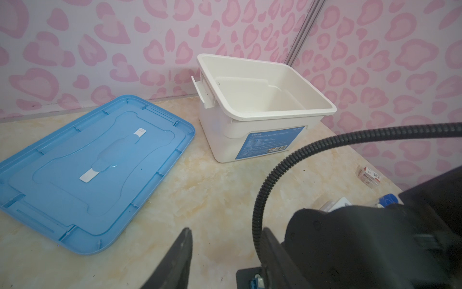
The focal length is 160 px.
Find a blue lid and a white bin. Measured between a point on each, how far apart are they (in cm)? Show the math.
Blue lid: at (77, 184), depth ≈ 30.1 cm
White bin: at (262, 106), depth ≈ 61.2 cm
Difference in the image plane ≈ 46.3 cm
Depth difference = 61.2 − 30.1 = 31.1 cm
Total distance = √(difference in the image plane² + depth difference²) = √(46.3² + 31.1²) = 55.8 cm
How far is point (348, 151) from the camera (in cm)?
62.4
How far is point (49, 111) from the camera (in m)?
0.408
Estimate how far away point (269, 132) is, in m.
0.378
